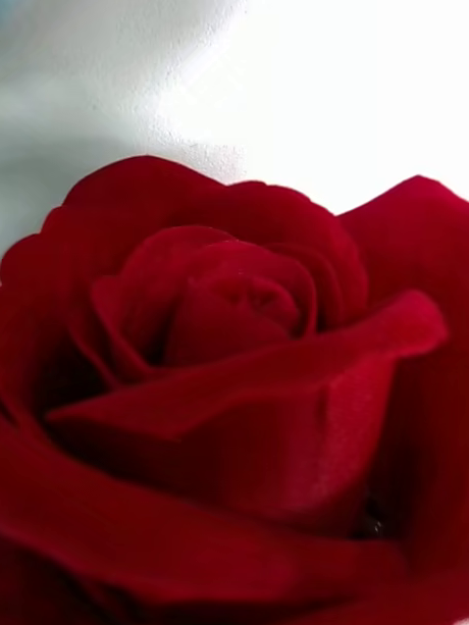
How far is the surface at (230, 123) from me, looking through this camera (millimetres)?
Looks like 79 millimetres.
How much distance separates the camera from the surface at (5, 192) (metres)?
About 0.084 metres from the camera.
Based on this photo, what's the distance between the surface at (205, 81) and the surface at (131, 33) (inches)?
It's about 0.7 inches.
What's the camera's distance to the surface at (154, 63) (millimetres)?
I'd say 77 millimetres.
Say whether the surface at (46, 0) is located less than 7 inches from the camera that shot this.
Yes
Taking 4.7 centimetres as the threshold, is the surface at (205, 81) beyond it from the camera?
Yes
